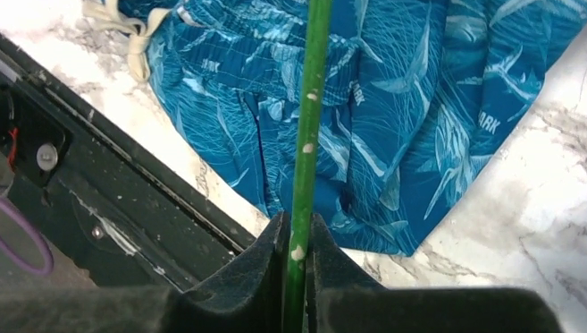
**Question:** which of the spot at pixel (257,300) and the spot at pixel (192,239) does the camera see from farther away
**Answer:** The spot at pixel (192,239)

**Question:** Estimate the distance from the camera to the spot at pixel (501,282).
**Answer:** 10.3 inches

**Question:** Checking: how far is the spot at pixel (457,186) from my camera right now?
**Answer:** 10.1 inches

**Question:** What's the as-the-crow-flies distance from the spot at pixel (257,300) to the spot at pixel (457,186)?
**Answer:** 8.7 inches

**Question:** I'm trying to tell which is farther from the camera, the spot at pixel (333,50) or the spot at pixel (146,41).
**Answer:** The spot at pixel (146,41)

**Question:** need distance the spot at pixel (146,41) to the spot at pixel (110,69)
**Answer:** 2.7 inches

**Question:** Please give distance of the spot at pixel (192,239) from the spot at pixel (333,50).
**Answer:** 8.2 inches

